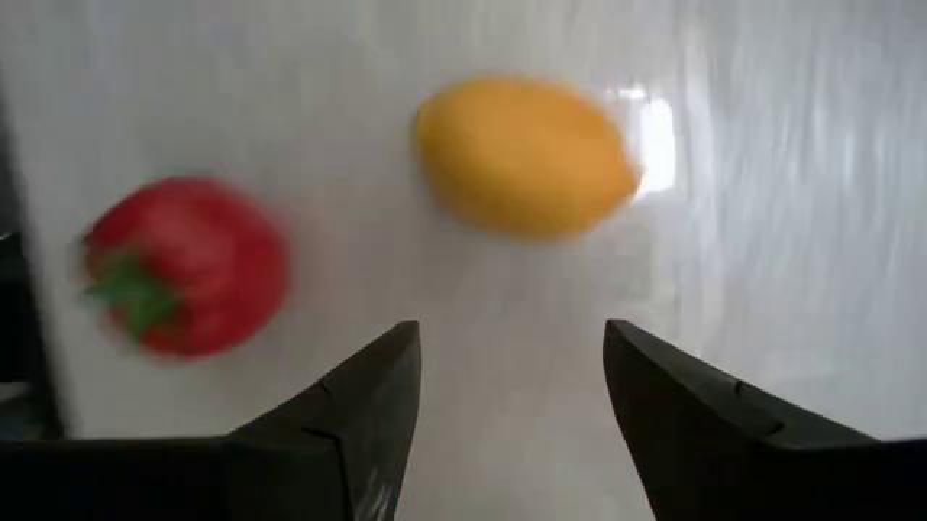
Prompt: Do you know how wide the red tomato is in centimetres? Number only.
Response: 6.3

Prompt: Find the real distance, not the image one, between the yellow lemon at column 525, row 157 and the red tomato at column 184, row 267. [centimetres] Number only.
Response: 12.1

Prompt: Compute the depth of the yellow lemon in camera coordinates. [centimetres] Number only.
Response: 16.8

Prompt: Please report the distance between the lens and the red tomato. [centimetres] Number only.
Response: 15.7

